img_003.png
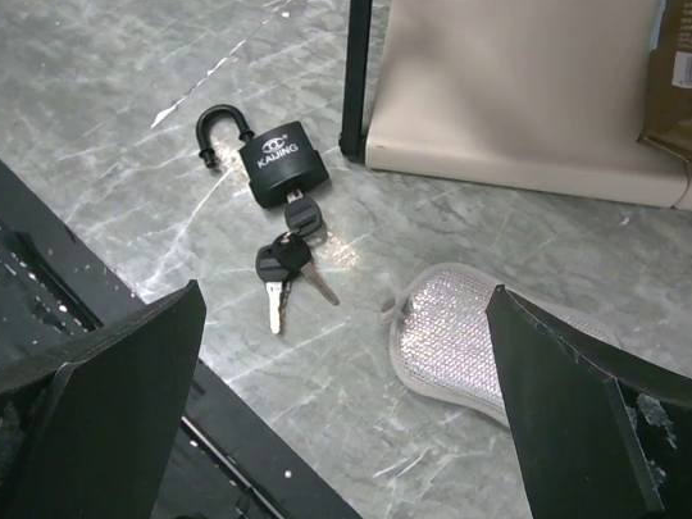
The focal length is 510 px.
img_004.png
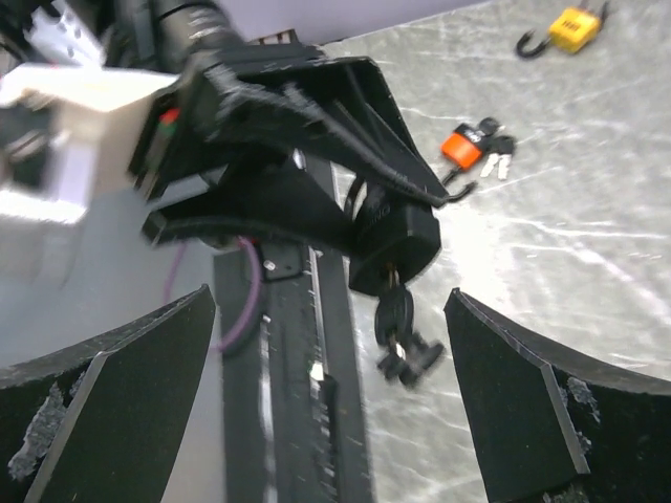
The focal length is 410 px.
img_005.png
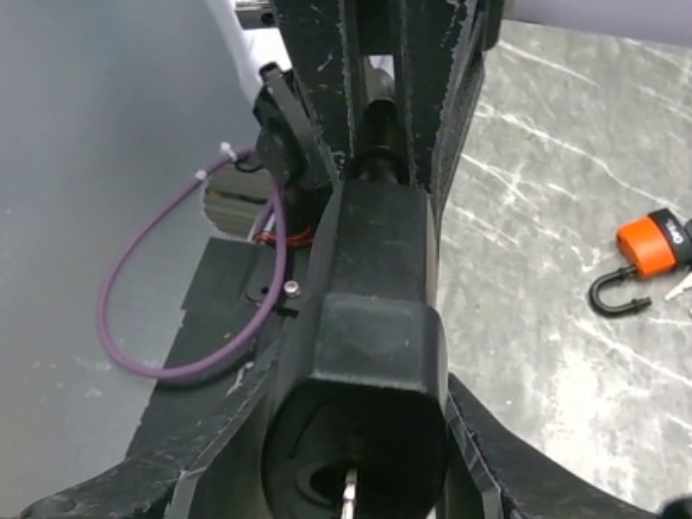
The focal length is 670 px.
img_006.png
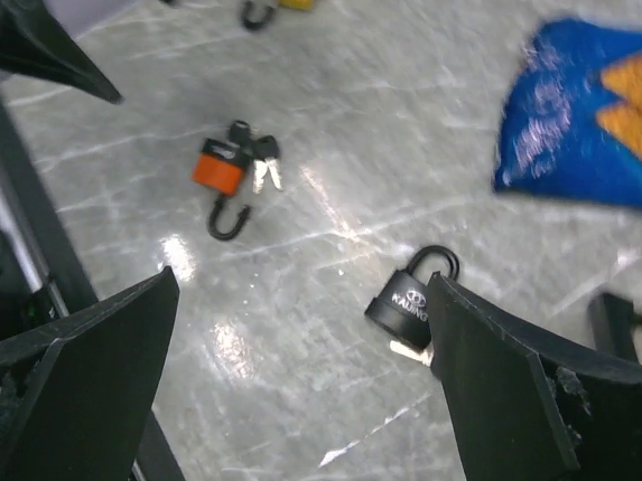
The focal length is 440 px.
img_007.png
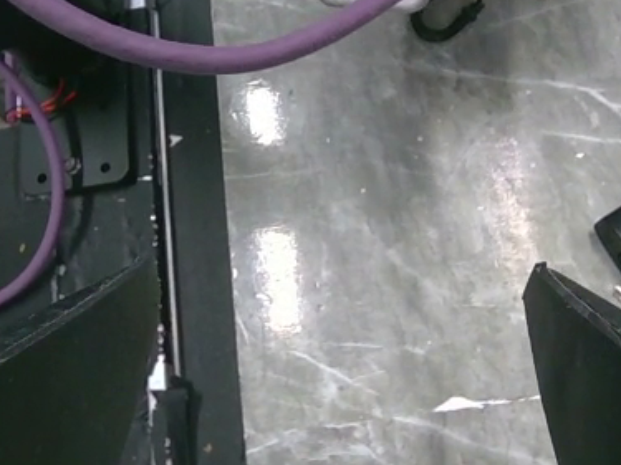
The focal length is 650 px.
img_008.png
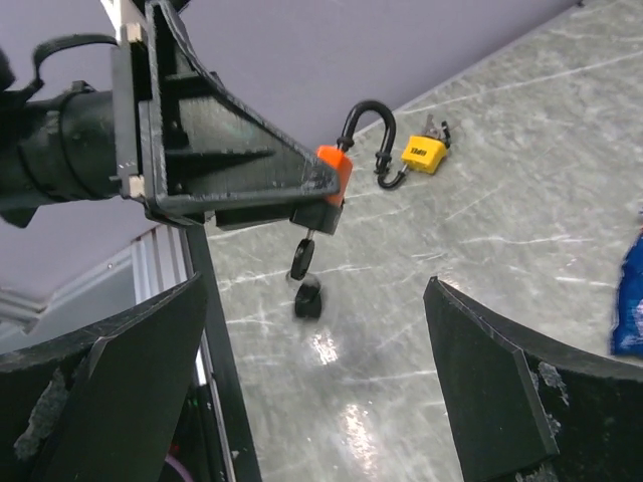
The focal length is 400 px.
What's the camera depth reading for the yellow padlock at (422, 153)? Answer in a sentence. The depth of the yellow padlock at (422, 153) is 0.497 m.
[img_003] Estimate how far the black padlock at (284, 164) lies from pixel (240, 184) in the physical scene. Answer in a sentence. The direct distance between pixel (240, 184) and the black padlock at (284, 164) works out to 0.049 m.
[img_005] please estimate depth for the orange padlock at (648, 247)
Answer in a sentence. The camera is separated from the orange padlock at (648, 247) by 0.480 m.
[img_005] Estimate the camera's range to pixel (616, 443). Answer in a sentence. The estimated depth of pixel (616, 443) from the camera is 0.426 m.
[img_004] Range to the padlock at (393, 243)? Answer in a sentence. In camera coordinates, the padlock at (393, 243) has a depth of 0.189 m.
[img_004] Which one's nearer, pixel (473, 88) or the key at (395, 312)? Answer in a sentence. Comparing pixel (473, 88) with the key at (395, 312), the nearer to the camera is the key at (395, 312).
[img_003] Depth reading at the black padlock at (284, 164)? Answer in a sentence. The z-distance from the camera to the black padlock at (284, 164) is 0.367 m.
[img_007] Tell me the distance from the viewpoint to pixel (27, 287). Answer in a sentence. Relative to the camera, pixel (27, 287) sits at a depth of 0.386 m.
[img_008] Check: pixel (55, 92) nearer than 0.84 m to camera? yes
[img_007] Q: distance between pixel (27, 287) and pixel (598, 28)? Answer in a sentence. Pixel (27, 287) and pixel (598, 28) sit about 0.363 m from each other.
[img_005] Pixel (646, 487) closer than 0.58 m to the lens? yes
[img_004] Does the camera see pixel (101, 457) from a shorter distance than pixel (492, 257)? yes
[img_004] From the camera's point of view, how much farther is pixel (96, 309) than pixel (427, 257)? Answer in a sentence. Relative to the camera, pixel (96, 309) is deeper than pixel (427, 257) by 0.340 m.
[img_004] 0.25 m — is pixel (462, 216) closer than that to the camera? no
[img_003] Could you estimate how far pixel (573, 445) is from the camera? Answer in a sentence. The camera is separated from pixel (573, 445) by 0.090 m.
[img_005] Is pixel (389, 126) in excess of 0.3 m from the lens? no
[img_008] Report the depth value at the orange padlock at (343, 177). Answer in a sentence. The camera depth at the orange padlock at (343, 177) is 0.201 m.
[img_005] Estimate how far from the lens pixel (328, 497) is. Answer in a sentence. The range from the camera to pixel (328, 497) is 0.102 m.
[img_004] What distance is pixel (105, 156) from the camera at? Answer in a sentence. Along the camera's viewing axis, pixel (105, 156) is 0.144 m out.
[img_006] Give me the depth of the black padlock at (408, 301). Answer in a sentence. Along the camera's viewing axis, the black padlock at (408, 301) is 0.361 m out.
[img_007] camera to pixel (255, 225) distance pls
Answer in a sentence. Pixel (255, 225) is at a depth of 0.380 m.
